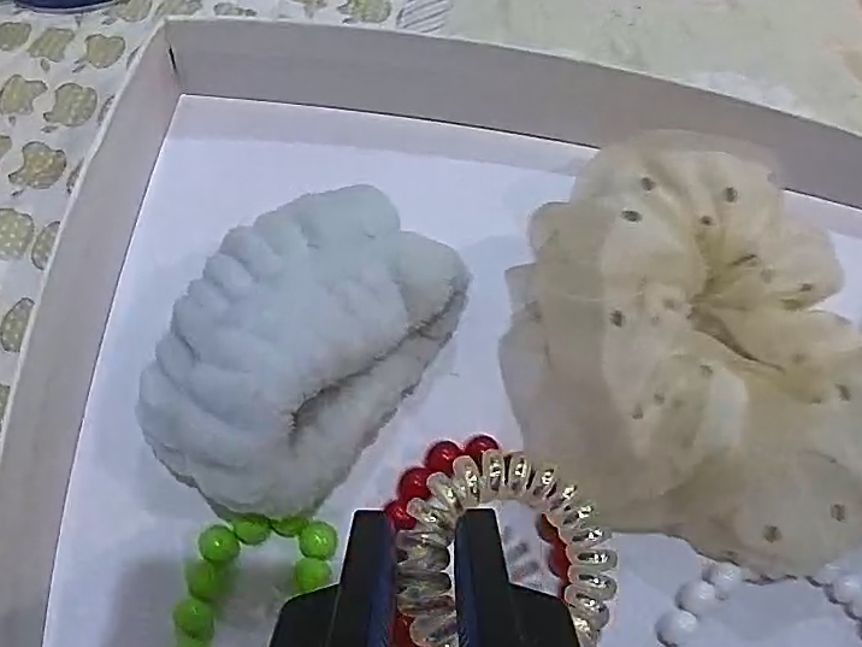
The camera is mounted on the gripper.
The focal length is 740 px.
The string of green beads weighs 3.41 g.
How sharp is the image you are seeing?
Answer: The image is somewhat soft and grainy, with fine detail smeared.
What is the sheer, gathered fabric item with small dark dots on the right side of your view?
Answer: A scrunchie
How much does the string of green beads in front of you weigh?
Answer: 3.41 g
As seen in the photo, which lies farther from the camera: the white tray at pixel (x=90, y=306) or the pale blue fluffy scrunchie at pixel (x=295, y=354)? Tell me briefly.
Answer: Probably the white tray.
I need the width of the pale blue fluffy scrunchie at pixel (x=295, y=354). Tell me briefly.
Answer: Roughly 5.7 cm.
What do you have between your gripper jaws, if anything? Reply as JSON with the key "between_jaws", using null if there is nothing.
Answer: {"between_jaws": "clear coiled hair tie"}
